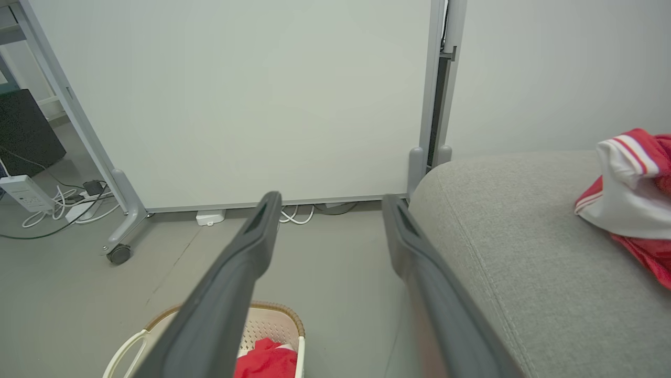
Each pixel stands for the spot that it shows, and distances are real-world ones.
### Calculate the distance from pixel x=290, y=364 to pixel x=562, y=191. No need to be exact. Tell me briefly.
Close to 0.49 m.

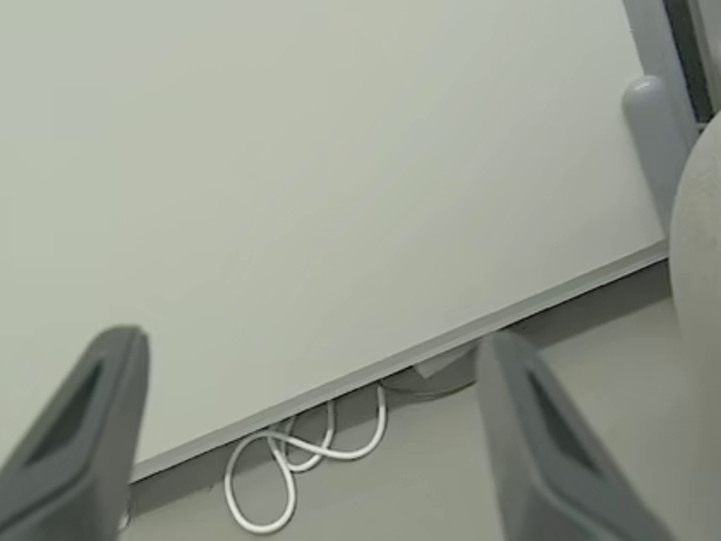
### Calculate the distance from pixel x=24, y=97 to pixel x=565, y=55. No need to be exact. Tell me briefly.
Close to 0.44 m.

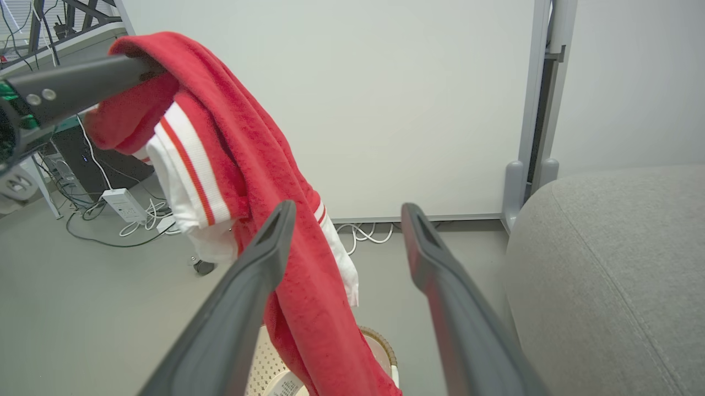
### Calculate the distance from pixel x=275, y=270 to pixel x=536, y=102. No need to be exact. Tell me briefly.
Close to 0.72 m.

